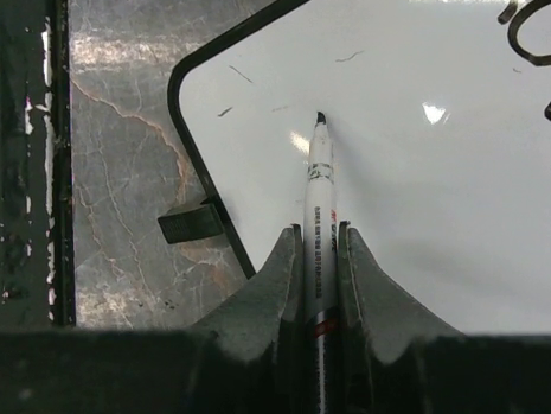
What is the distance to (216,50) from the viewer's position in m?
0.196

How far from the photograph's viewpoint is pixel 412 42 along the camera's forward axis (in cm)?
16.2

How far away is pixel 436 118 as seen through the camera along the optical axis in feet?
0.545

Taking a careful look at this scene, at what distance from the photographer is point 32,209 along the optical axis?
23.7 cm

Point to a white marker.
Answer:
(318,185)

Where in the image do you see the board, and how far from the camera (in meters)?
(447, 216), 0.175 meters

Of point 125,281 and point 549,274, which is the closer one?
point 549,274

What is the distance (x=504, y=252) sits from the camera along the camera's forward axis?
170 mm

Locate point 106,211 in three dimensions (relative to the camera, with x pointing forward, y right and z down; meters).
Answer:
(0.242, -0.076, 0.002)

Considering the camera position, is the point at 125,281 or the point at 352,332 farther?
the point at 125,281

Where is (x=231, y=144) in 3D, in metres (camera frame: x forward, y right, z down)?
(0.206, -0.017, -0.025)

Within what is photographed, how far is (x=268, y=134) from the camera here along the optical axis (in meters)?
0.198

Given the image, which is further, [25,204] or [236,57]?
[25,204]

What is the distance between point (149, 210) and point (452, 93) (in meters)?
0.147

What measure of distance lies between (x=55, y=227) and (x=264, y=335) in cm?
19.2

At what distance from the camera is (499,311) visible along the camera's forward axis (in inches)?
7.00

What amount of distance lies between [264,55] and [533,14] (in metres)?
0.092

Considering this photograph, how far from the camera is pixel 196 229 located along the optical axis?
22.0 centimetres

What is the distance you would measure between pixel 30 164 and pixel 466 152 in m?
0.184
